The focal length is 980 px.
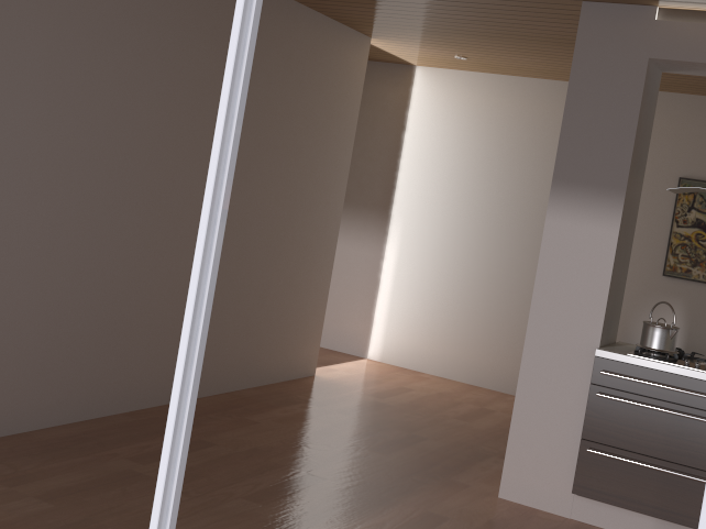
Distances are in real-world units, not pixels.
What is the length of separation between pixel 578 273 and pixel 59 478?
2.73 meters

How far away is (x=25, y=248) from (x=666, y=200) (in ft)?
16.5

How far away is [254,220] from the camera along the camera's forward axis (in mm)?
6632

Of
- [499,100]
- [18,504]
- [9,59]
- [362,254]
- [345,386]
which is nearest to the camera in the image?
[18,504]

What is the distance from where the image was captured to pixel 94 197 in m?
5.25

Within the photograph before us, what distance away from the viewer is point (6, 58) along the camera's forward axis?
4.56 meters

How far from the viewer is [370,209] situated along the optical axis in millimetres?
8945

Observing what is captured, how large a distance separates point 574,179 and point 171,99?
234 cm

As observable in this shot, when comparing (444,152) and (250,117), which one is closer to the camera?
(250,117)

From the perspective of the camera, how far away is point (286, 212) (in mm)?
6974

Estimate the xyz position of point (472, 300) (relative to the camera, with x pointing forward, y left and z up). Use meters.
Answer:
(8.48, -1.04, -0.31)

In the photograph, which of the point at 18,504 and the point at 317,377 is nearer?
the point at 18,504

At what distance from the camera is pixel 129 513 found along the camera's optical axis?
13.9 feet

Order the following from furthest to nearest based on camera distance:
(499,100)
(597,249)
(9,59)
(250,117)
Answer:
(499,100)
(250,117)
(597,249)
(9,59)

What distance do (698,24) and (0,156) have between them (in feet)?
11.4

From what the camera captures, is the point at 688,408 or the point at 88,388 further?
the point at 88,388

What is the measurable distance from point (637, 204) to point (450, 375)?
142 inches

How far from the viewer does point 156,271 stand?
5825mm

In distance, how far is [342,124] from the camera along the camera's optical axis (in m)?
7.45

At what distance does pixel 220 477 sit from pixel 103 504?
2.39ft

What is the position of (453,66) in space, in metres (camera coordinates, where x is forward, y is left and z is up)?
(8.38, -0.88, 1.72)

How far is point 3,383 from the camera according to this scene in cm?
495

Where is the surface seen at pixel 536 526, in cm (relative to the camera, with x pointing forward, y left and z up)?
(491, -92, -130)
